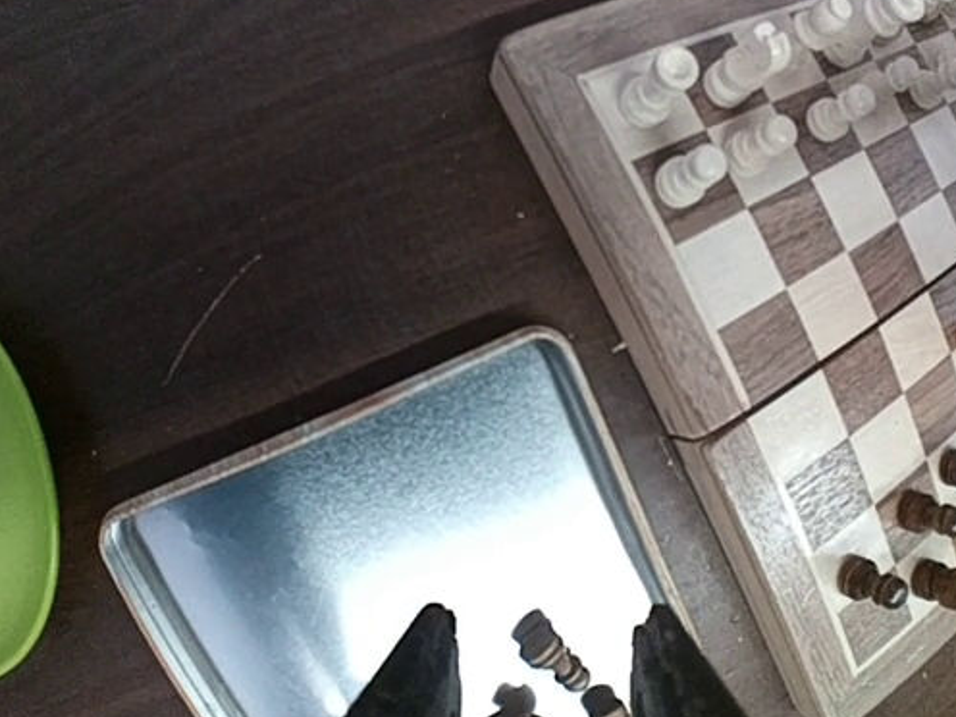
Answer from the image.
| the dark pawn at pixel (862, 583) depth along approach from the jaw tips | 7.3 cm |
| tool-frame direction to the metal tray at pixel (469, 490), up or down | down |
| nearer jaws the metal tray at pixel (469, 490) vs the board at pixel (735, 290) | the metal tray |
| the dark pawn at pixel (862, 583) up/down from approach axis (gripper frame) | 8.4 cm down |
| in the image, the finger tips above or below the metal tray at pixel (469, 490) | below |
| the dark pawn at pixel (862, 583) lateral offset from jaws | 11.1 cm right |
